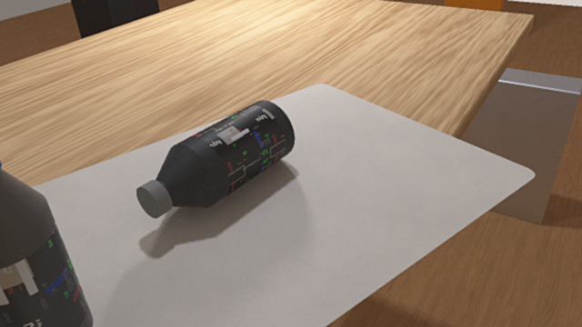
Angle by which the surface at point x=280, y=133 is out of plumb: 23 degrees
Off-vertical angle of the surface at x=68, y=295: 0 degrees
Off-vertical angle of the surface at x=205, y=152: 60 degrees
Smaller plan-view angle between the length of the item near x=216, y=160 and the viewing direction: 40 degrees
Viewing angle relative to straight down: 58 degrees
